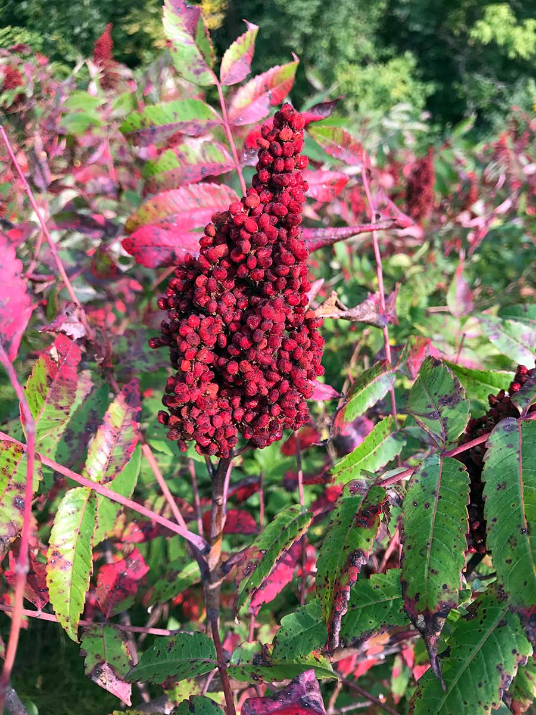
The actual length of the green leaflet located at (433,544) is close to 6.8 centimetres.
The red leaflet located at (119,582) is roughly 1.9 centimetres across.
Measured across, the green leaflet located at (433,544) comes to 2.0 centimetres.
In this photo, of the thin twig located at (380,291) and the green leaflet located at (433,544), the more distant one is the thin twig.
